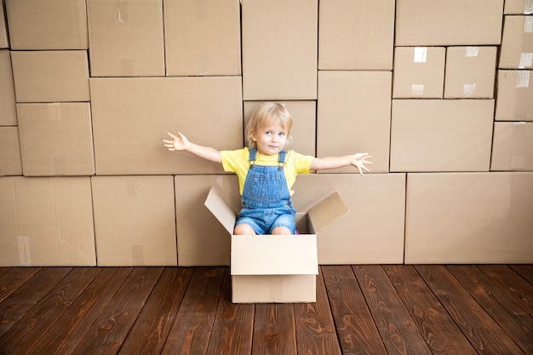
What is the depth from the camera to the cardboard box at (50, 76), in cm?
193.7
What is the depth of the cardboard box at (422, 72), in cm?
193.1
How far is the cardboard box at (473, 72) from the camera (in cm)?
193.7
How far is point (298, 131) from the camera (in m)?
1.966
